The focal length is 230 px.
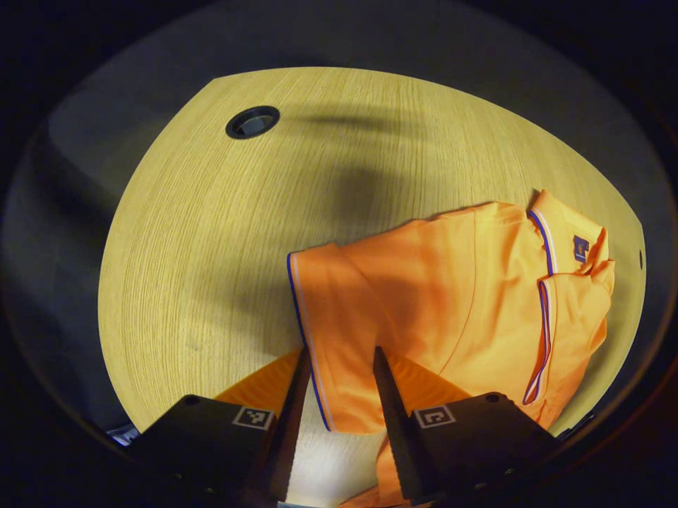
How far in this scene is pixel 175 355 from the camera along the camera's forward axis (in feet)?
0.46

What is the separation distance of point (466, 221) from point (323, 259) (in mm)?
118

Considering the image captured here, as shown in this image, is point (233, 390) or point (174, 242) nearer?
point (233, 390)

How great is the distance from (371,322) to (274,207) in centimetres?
11.8

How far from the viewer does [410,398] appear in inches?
3.12

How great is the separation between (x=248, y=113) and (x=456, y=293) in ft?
0.92

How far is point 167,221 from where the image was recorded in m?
0.16

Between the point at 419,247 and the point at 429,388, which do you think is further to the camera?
the point at 419,247

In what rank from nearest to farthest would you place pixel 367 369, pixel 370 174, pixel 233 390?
pixel 233 390, pixel 367 369, pixel 370 174

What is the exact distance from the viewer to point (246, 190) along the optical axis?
0.17m

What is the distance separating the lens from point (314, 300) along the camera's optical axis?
0.489 ft

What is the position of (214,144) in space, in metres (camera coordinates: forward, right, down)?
(0.178, -0.126, -0.126)

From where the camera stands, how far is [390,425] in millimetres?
70

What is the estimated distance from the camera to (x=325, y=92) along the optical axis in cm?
18.7

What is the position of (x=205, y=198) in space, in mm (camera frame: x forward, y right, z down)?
(166, -115, -55)

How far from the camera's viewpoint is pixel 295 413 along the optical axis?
3.16 inches

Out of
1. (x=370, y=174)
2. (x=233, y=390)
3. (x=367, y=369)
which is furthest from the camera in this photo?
(x=370, y=174)

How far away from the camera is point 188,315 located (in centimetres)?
14.8

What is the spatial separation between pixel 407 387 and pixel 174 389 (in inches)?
8.32

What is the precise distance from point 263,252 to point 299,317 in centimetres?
5.8

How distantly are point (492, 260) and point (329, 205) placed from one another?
14.0 centimetres

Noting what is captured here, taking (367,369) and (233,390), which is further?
(367,369)

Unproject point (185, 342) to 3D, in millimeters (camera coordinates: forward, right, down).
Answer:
(144, -129, 83)
